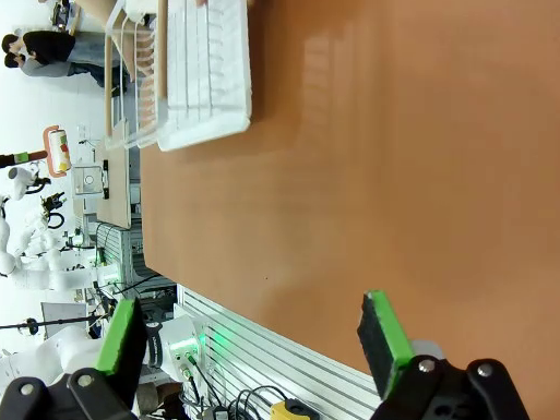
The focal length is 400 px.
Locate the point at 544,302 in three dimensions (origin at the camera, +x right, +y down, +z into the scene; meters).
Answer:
(0.220, 0.076, 0.271)

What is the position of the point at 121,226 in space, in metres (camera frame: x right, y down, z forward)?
(-0.834, 0.087, 1.972)

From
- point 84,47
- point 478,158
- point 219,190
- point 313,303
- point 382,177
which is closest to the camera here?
point 478,158

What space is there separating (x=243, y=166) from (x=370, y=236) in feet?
1.088

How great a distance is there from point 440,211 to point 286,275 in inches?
11.39

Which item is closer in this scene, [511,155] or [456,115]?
[511,155]

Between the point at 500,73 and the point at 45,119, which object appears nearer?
the point at 500,73

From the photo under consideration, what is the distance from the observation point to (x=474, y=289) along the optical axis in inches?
13.06

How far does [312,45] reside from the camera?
1.750 ft

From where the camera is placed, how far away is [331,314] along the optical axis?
506mm

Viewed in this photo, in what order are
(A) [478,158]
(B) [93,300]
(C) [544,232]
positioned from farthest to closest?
1. (B) [93,300]
2. (A) [478,158]
3. (C) [544,232]

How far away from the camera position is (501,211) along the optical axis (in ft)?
1.015

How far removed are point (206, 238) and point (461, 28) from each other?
0.675 m

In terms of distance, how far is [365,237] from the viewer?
1.497 ft

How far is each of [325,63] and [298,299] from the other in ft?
1.105

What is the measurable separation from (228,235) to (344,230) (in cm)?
33.5

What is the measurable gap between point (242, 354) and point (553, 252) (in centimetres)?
76.9

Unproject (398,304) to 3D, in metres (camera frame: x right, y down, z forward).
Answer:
(0.130, 0.103, 0.409)

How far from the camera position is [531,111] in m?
0.280

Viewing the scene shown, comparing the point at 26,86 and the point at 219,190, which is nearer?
the point at 219,190

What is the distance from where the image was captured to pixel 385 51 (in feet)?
1.371

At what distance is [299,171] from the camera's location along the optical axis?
0.564m

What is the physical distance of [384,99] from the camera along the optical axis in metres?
0.424
